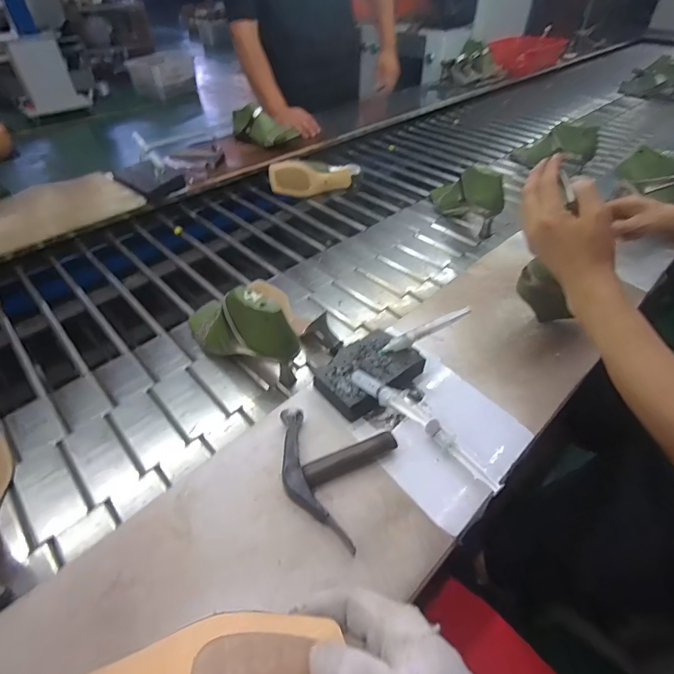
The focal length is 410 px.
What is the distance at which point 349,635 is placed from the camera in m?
0.29

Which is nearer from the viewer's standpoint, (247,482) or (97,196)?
(247,482)

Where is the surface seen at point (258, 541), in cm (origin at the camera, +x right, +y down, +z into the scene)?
(-7.8, 20.2, 40.3)

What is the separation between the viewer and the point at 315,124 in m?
1.26

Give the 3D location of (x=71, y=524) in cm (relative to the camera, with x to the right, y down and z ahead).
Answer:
(-31.2, 22.0, 47.8)

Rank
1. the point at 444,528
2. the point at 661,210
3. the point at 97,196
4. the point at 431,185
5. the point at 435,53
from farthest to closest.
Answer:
the point at 435,53, the point at 431,185, the point at 97,196, the point at 661,210, the point at 444,528

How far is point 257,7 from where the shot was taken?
126.9 cm

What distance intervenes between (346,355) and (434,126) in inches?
53.01

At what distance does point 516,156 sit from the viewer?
1240 millimetres

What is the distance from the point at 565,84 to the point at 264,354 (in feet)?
6.84

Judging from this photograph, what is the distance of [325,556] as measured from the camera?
397 mm

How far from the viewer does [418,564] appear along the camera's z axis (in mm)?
393

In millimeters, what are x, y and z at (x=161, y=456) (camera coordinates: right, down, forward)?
(-231, 157, 536)

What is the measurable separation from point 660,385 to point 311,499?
0.37 meters

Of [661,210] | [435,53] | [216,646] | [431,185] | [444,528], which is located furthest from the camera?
[435,53]

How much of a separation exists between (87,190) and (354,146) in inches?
32.49

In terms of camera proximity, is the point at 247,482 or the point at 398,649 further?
the point at 247,482

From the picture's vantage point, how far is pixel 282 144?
1209 mm

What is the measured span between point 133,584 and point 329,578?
0.18 meters

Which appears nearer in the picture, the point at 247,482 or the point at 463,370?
the point at 247,482

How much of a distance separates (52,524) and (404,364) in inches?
18.21

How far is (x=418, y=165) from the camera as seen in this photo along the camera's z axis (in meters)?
1.27

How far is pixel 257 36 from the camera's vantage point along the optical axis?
1.24 meters
